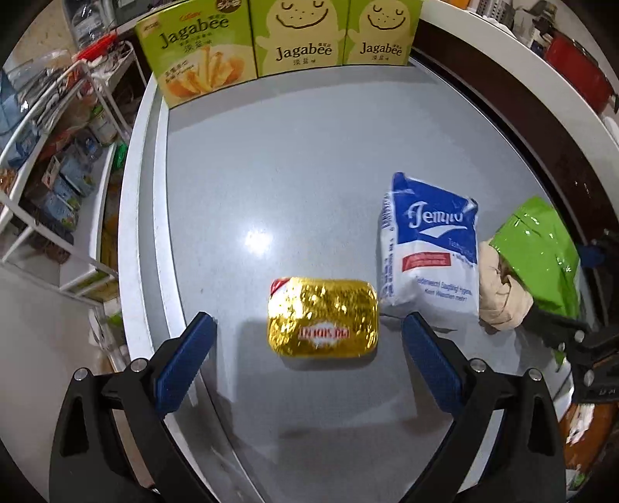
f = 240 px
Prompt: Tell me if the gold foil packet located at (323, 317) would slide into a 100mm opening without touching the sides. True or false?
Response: true

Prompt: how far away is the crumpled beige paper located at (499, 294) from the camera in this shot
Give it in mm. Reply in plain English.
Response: The crumpled beige paper located at (499, 294) appears at a camera distance of 96mm.

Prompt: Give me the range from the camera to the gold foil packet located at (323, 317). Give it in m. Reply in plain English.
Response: From the lens, the gold foil packet located at (323, 317) is about 0.099m away.

